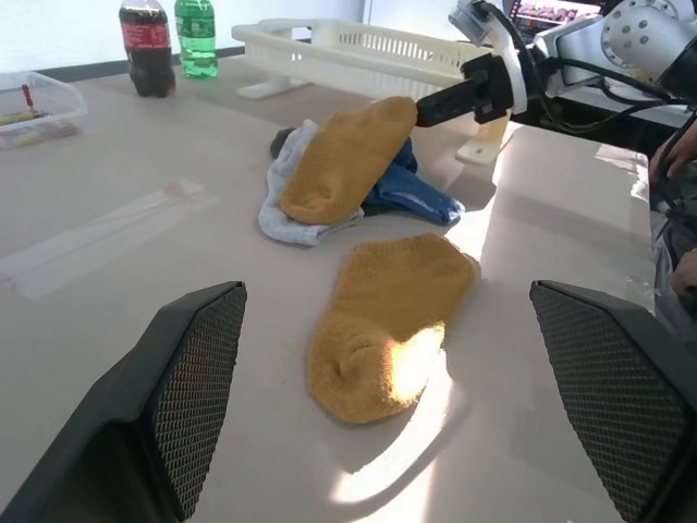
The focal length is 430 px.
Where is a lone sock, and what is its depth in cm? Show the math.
Position in the image: (387, 320)
Opposite edges: (330, 300), (439, 351)
Size in the image = √((439 - 330)² + (351 - 300)²) = 120 px
Real size ≈ 8.0 cm
Depth = focal length · real size / size in the image = 430 · 8.0 / 120 = 28.7 cm
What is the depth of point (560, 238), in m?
0.414
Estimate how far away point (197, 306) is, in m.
0.077
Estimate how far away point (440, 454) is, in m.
0.217
